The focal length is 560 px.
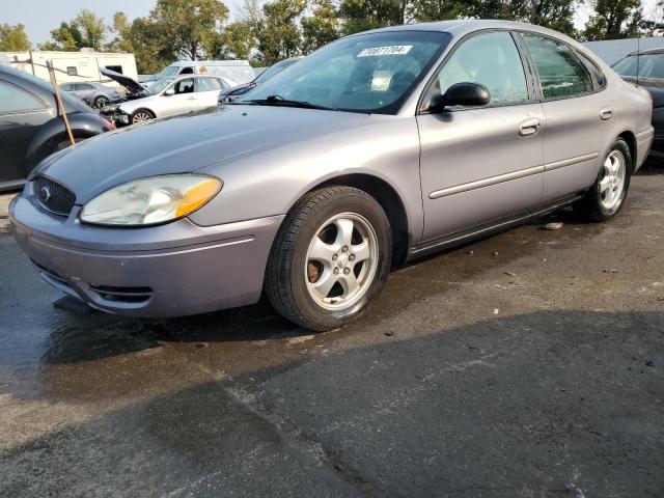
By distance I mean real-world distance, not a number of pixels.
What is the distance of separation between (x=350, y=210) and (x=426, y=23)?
5.55 feet

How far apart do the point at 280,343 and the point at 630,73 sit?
7.47 meters

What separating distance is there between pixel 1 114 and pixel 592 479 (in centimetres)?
605

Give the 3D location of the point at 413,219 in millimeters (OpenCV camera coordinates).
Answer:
(439, -159, 3041)

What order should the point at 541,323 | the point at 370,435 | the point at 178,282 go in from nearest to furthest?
the point at 370,435
the point at 178,282
the point at 541,323

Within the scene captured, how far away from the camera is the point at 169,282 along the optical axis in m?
2.37

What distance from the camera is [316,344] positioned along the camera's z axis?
2.73 meters

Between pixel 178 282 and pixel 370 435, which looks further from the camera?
pixel 178 282

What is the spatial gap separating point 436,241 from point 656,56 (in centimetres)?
643

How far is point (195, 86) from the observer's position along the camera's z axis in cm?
1562

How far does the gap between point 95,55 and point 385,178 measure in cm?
4385

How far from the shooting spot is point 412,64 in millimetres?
3264

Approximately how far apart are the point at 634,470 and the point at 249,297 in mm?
1633

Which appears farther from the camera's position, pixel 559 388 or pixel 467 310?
pixel 467 310

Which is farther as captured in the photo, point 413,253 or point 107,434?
point 413,253

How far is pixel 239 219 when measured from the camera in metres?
2.44

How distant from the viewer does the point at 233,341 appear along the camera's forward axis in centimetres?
279

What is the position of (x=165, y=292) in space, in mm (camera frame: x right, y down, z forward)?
(-705, 182, 2387)

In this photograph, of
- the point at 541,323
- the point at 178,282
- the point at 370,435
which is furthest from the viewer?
the point at 541,323

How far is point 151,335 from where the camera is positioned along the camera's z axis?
2869 millimetres

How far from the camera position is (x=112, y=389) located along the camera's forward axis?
238 centimetres

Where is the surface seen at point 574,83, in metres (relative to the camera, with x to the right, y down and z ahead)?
(1.78, -1.22, 4.14)

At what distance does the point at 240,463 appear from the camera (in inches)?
74.2
